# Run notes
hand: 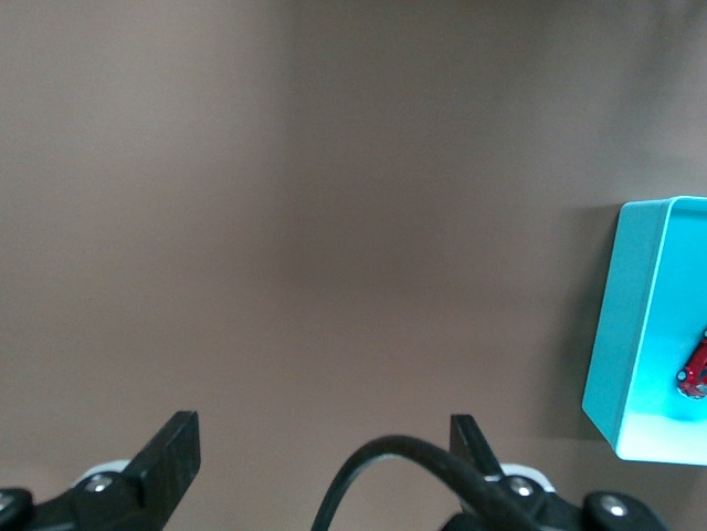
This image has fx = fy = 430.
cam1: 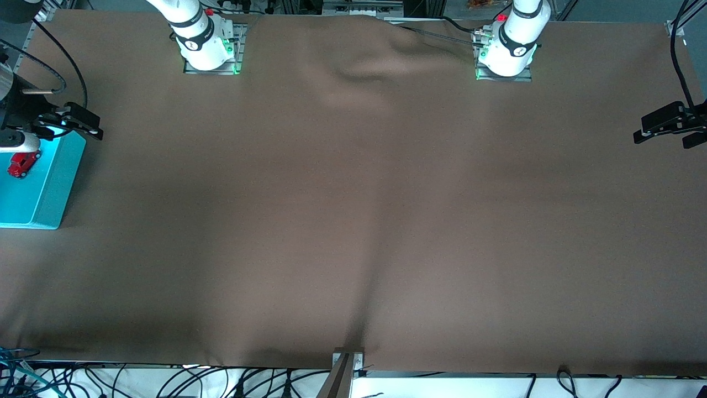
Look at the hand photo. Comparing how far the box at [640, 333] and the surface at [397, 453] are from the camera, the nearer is the surface at [397, 453].
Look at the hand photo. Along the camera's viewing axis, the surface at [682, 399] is 54.6 centimeters out.
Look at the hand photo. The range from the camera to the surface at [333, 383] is 53.6 centimeters.
